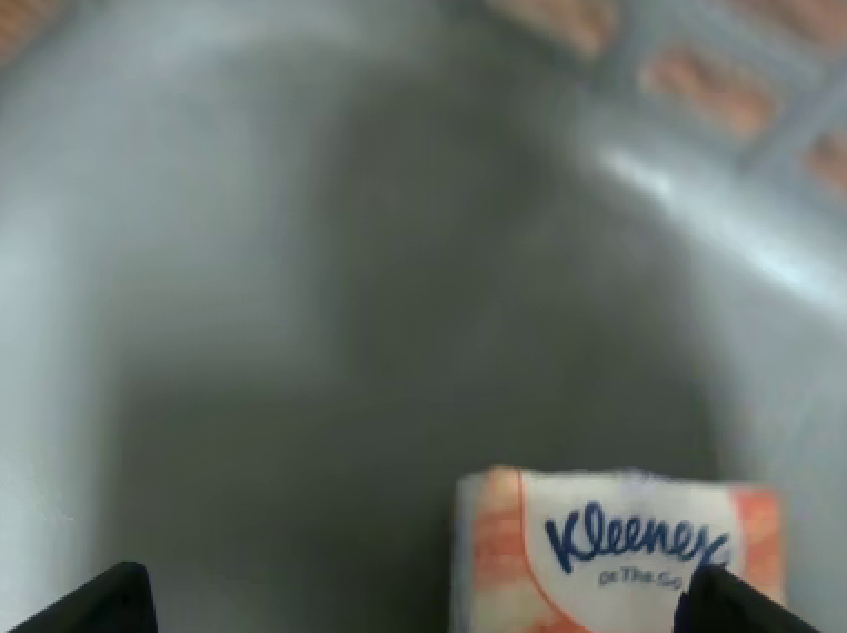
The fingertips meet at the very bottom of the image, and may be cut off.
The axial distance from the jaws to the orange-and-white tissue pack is 14 mm.
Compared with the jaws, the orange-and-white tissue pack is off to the right.
